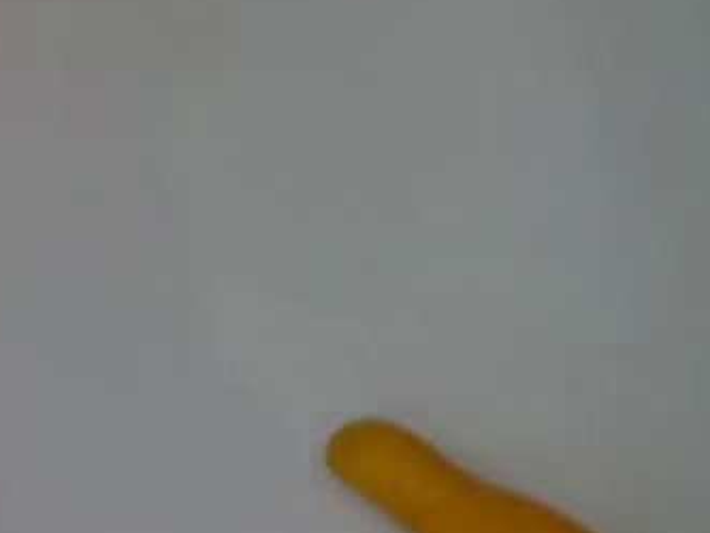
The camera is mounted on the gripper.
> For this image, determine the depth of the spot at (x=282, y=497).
approximately 28.0 centimetres
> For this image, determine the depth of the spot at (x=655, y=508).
approximately 27.0 centimetres
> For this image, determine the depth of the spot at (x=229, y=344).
approximately 29.5 centimetres
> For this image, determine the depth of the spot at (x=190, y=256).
approximately 30.6 centimetres
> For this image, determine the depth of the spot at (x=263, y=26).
approximately 32.9 centimetres
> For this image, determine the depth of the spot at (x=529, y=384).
approximately 28.4 centimetres
